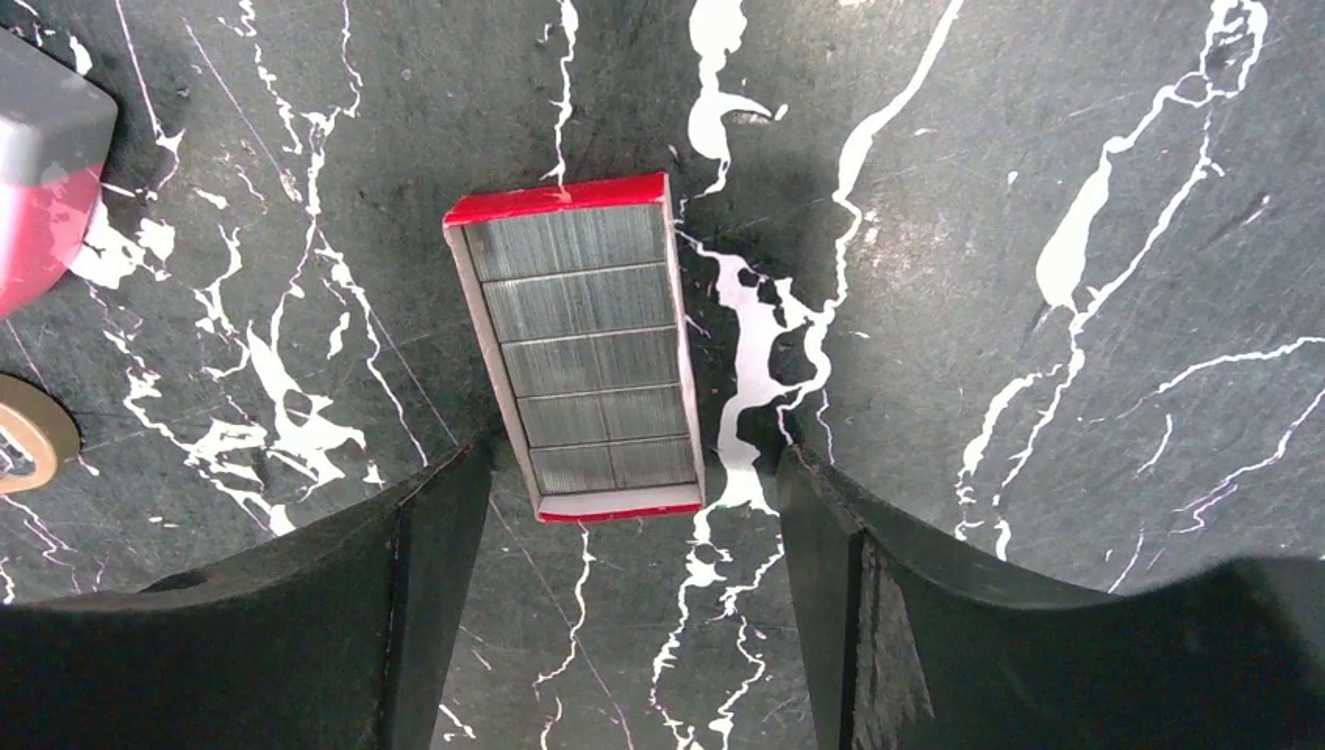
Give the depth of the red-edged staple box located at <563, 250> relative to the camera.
11.7 cm or so.

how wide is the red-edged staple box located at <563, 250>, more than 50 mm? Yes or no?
no

